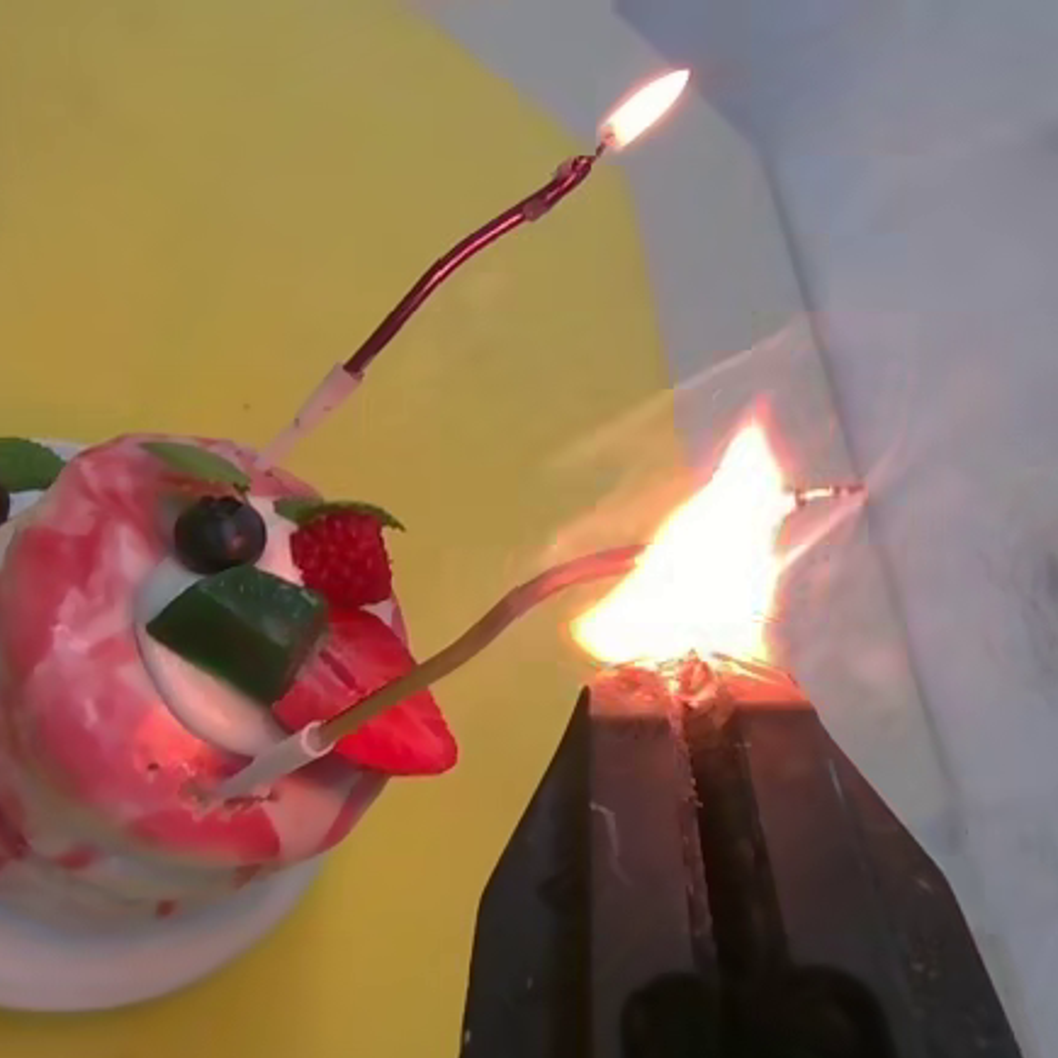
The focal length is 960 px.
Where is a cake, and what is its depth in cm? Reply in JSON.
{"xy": [127, 621], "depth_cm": 15.4}
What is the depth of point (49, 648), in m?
0.147
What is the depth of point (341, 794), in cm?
17.4
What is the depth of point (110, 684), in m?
0.149
